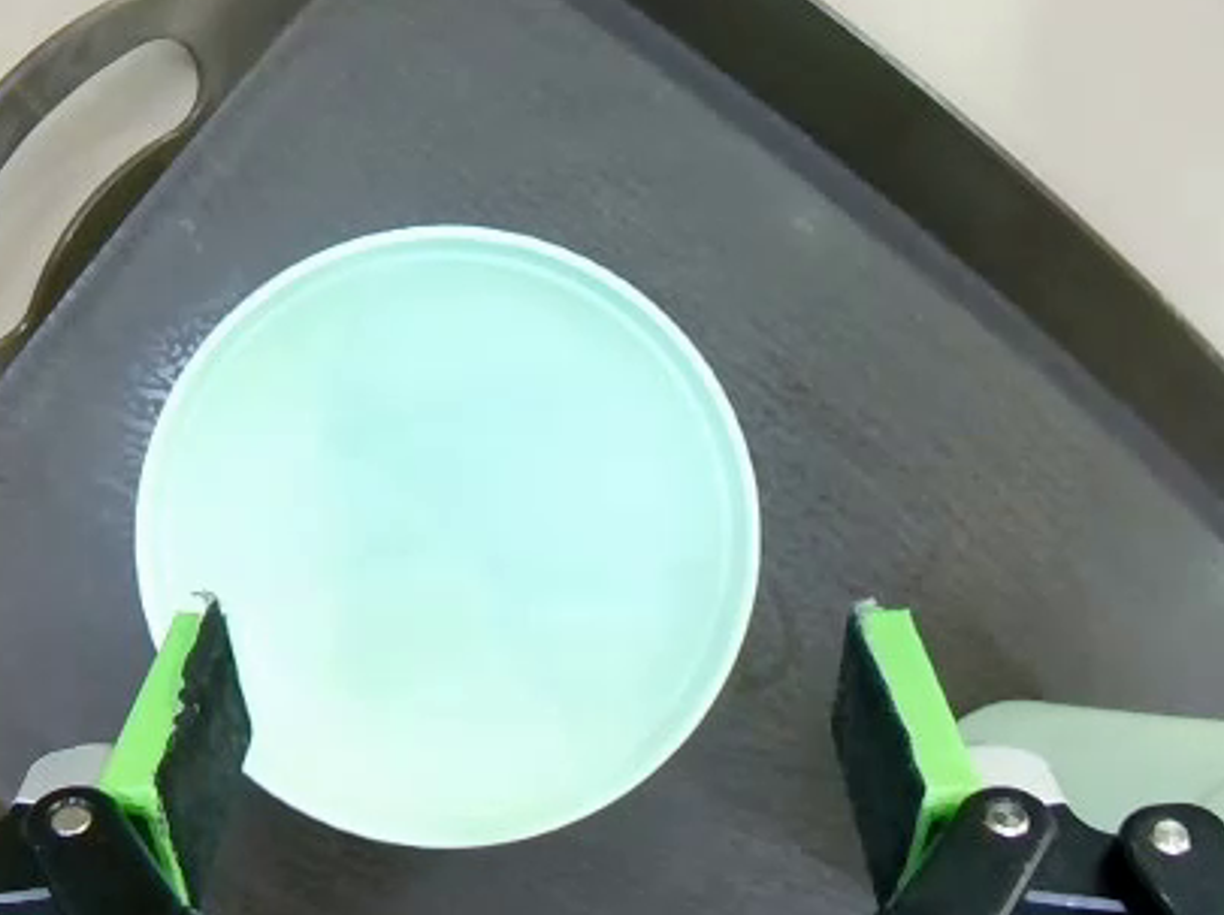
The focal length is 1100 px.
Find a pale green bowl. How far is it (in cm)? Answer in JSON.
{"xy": [445, 466], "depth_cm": 20.0}
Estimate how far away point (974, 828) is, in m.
0.089
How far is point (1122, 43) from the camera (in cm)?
30.0
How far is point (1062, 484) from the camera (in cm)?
26.9
